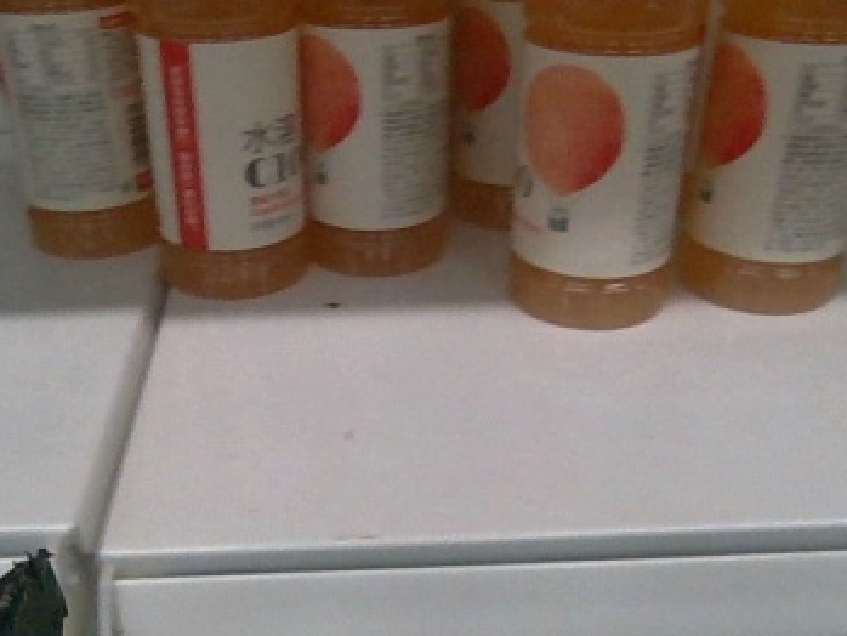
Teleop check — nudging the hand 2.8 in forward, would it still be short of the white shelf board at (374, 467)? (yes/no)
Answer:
Yes.
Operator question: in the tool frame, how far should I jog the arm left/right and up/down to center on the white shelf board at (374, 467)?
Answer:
Left 0.2 in and down 4.2 in.
